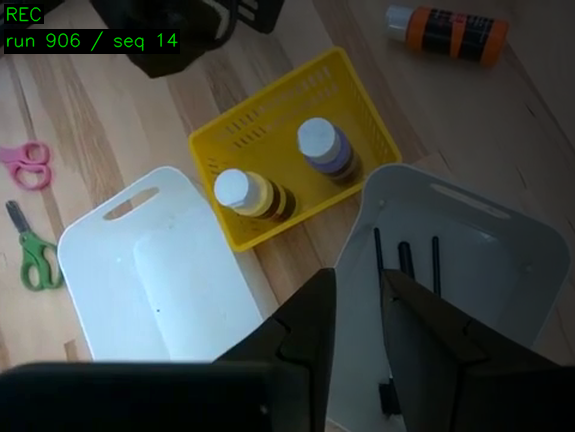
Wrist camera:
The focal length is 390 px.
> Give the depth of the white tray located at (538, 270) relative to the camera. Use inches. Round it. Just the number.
10
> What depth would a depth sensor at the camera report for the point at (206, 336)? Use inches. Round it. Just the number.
15
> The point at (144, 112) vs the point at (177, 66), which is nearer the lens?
point at (177, 66)
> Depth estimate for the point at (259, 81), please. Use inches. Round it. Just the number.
16
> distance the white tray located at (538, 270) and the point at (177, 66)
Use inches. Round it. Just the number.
11
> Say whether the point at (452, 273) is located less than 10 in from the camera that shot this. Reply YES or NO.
NO
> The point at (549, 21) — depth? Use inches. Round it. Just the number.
12
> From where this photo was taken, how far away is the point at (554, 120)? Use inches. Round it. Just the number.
12
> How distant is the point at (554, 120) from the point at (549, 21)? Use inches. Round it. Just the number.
3
